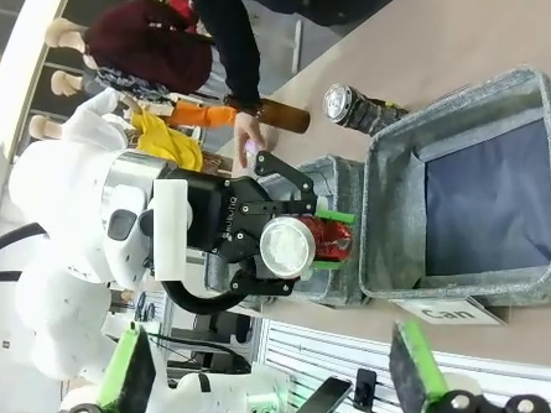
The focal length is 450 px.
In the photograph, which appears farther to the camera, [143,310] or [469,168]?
[143,310]

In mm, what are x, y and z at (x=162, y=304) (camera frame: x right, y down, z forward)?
(-640, 559, 2459)

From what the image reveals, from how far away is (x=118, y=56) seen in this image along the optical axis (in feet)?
6.692

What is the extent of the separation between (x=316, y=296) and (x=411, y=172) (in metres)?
0.228

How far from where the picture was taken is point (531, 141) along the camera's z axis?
0.439 m

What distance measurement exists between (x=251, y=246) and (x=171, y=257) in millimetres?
96

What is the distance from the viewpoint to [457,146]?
54.4cm

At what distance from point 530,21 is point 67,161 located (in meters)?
0.555

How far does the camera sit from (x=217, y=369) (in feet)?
8.472

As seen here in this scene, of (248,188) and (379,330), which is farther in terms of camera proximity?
(379,330)

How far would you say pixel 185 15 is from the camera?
7.218 feet

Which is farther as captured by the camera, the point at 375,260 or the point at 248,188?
the point at 375,260

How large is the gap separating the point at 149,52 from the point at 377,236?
1.844m

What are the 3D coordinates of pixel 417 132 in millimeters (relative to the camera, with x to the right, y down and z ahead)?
(187, -97, 564)

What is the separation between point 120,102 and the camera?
257.3 centimetres

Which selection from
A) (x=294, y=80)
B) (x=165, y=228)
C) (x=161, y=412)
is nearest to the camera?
(x=165, y=228)

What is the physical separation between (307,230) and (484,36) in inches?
15.49

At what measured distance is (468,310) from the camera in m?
0.441

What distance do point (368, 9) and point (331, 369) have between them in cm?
77.5

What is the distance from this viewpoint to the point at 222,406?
1.051 m

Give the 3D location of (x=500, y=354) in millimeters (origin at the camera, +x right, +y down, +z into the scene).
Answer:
(248, 160, 432)

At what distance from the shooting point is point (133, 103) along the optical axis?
101.98 inches

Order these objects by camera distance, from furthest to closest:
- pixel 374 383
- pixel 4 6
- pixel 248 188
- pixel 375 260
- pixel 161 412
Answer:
pixel 4 6 → pixel 161 412 → pixel 374 383 → pixel 375 260 → pixel 248 188
